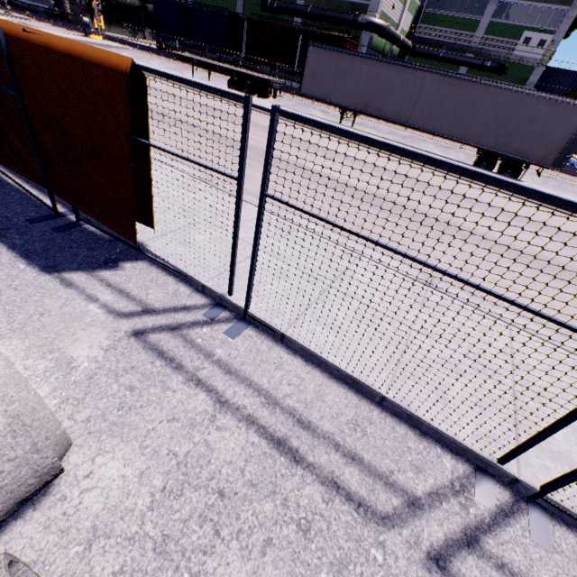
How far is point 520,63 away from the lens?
34.5m

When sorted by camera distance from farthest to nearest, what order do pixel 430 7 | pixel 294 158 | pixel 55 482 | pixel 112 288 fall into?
pixel 430 7 → pixel 294 158 → pixel 112 288 → pixel 55 482

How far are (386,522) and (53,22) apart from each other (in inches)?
2567

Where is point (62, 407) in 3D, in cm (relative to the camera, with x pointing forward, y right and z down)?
(239, -187, 98)

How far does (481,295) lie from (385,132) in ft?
69.4

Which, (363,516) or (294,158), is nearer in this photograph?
(363,516)

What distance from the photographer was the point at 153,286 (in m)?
3.71

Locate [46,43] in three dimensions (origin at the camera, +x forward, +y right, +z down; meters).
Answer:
(3.01, -2.52, -2.55)

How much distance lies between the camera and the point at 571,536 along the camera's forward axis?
7.78 feet

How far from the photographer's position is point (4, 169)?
5.33m

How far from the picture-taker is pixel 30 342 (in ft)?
9.12

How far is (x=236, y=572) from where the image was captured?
6.01 feet

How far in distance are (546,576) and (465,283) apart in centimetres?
226

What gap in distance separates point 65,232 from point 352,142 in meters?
14.2

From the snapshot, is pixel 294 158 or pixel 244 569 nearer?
pixel 244 569

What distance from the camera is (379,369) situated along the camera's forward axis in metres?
3.17

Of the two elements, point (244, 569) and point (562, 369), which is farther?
point (562, 369)

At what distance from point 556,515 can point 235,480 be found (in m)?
2.77

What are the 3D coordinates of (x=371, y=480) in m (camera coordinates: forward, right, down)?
(2.41, 0.70, 1.61)

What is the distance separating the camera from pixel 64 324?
3.01 metres

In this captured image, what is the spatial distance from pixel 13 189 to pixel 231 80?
850 inches

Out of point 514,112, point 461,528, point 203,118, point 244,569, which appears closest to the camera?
point 244,569

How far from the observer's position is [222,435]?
8.07ft
